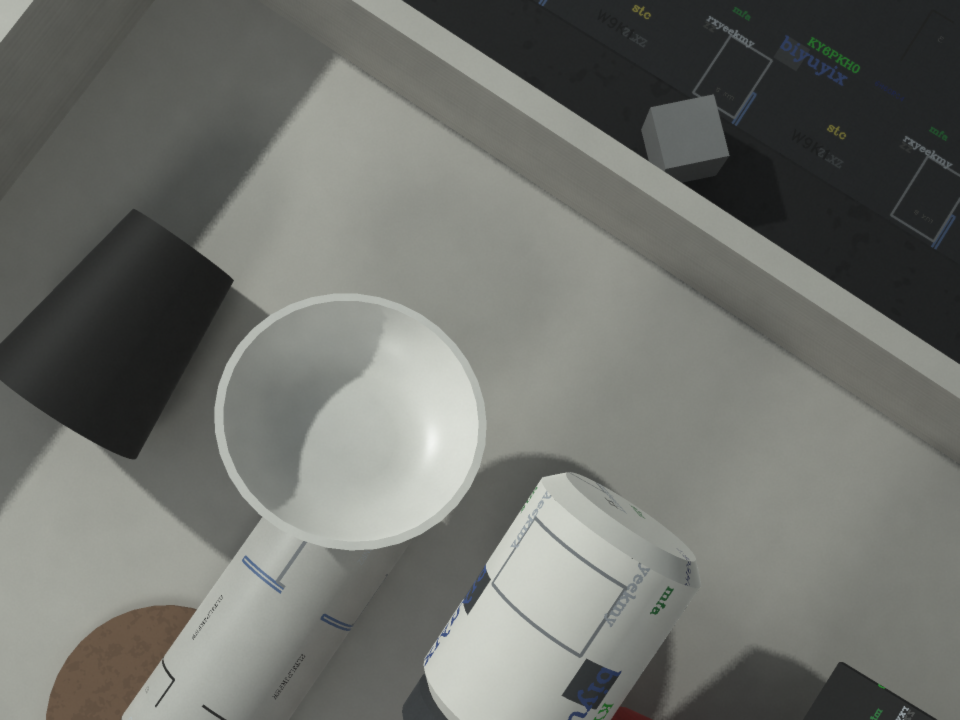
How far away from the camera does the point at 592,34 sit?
116.8 cm

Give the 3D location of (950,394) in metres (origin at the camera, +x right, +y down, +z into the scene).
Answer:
(0.170, 0.013, 0.407)

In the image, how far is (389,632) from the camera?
46.3cm

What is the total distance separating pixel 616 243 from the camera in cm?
48.6

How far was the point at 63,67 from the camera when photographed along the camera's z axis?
0.470 metres

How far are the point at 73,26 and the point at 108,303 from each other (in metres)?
0.125

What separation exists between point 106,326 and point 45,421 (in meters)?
0.083

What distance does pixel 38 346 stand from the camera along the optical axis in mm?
415

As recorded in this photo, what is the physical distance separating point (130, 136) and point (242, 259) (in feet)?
0.247

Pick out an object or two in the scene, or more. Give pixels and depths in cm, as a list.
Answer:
- bowl [350,421]: 41.8 cm

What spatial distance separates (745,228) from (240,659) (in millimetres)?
242

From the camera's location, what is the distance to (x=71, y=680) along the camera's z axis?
1.498ft

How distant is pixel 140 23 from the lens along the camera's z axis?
50.0 cm

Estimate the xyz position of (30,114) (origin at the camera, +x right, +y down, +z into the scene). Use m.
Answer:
(-0.188, -0.103, 0.470)

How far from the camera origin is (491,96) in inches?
16.75

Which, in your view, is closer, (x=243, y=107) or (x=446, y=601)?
(x=446, y=601)

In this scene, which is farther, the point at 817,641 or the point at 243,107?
the point at 243,107
